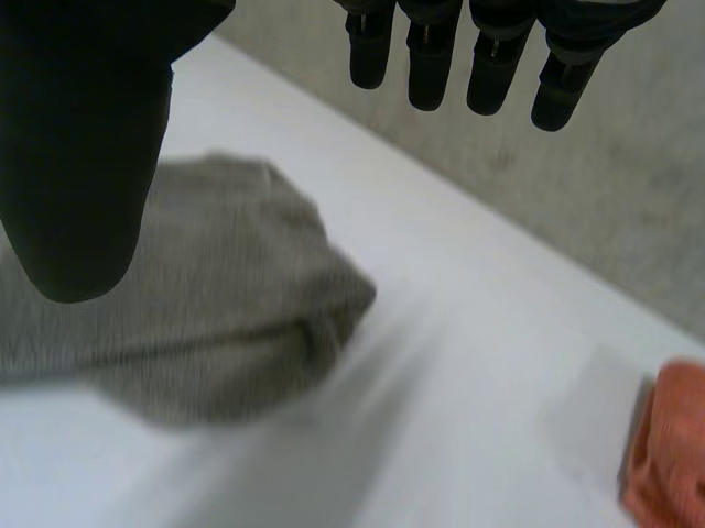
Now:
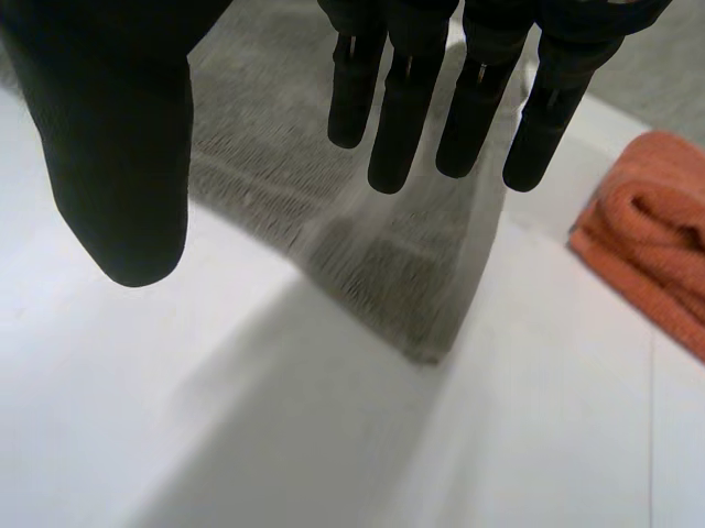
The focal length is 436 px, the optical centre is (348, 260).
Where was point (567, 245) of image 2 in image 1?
[620, 502]
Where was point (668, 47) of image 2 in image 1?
[679, 254]
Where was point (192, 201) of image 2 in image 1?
[258, 474]
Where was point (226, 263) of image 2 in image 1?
out of view
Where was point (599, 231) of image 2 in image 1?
[657, 500]
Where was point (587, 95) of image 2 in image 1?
[604, 282]
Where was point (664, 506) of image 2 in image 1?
out of view
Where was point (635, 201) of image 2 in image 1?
[700, 486]
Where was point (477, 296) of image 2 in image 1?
out of view
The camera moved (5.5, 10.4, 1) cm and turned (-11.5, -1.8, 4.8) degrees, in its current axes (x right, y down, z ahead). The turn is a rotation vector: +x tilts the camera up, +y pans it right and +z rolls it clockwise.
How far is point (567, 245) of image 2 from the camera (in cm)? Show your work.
In image 1: (620, 502)
Lens distortion: small
Corrected for the turn = (620, 502) rotated by (11.5, 1.8, -4.8) degrees = (631, 379)
Disparity in y = 379 - 245 = 134 px
Pixels from centre = 379 - 260 = 119 px
Depth = (focal length × move down - pixels from centre × move ahead) / disparity = (436 × 10.4 - 119 × 1) / 134 = (4534.4 - 119) / 134 = 4415.4 / 134 = 33.0 cm
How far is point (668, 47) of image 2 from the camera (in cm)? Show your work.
In image 1: (679, 254)
Lens distortion: small
Corrected for the turn = (679, 254) rotated by (11.5, 1.8, -4.8) degrees = (706, 134)
Disparity in y = 134 - 47 = 87 px
Pixels from centre = 134 - 260 = -126 px
Depth = (focal length × move down - pixels from centre × move ahead) / disparity = (436 × 10.4 - (-126) × 1) / 87 = (4534.4 - (-126)) / 87 = 4660.4 / 87 = 53.6 cm
